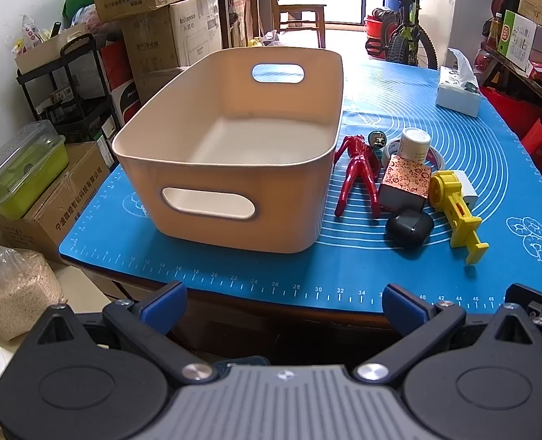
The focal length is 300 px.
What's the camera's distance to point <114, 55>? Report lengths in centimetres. It's 94.2 centimetres away.
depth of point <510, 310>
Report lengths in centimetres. That's 6.9 centimetres.
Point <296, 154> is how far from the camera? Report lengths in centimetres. 39.1 centimetres, roughly.
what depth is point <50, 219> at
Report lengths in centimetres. 74.6 centimetres.
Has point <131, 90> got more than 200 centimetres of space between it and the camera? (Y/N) N
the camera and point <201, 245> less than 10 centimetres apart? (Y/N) N
